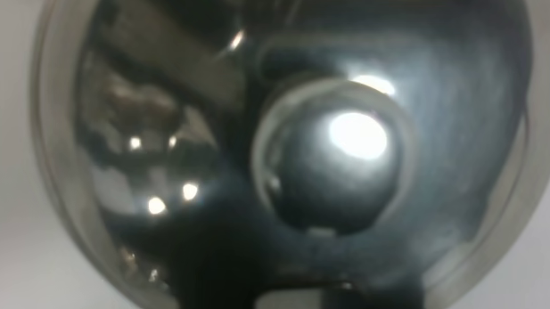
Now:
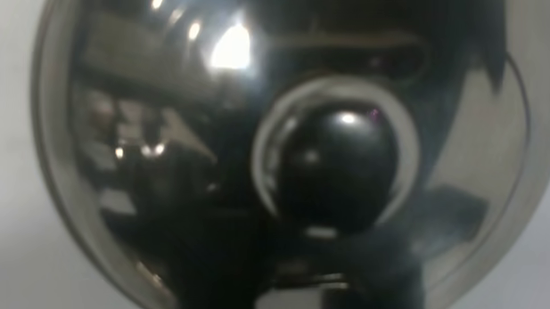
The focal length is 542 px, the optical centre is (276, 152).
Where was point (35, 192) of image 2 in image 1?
out of view
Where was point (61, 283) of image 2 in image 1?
out of view
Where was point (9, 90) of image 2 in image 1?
out of view
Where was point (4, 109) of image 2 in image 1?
out of view
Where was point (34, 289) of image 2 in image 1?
out of view
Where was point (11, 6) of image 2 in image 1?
out of view
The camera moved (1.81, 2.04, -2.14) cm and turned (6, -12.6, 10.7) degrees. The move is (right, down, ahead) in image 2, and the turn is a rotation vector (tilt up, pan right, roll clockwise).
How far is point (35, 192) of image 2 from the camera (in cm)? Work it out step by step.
Match in image 1: out of view, so can't triangulate
Depth by eye ≈ 21.6 cm
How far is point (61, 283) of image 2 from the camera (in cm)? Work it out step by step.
Match in image 1: out of view, so can't triangulate
Depth by eye ≈ 24.4 cm
